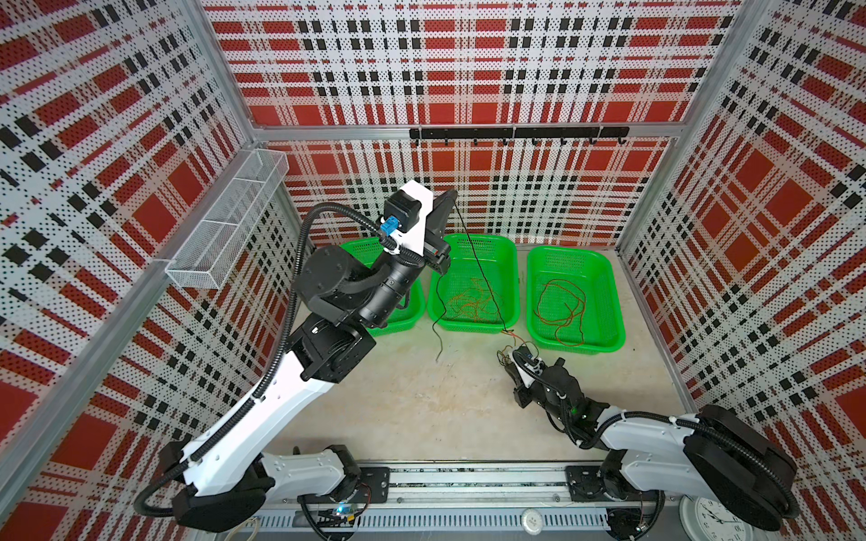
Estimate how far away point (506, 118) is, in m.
0.905
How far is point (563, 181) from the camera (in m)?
1.068
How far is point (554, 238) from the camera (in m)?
1.267
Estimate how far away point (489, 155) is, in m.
0.996
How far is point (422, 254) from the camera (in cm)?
40.1
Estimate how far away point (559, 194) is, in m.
1.116
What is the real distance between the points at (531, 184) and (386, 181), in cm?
47.1
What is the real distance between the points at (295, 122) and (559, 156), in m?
0.764
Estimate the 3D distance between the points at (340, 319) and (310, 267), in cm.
6.7
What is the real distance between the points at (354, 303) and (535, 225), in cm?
99.0
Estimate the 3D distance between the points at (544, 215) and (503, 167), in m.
0.264
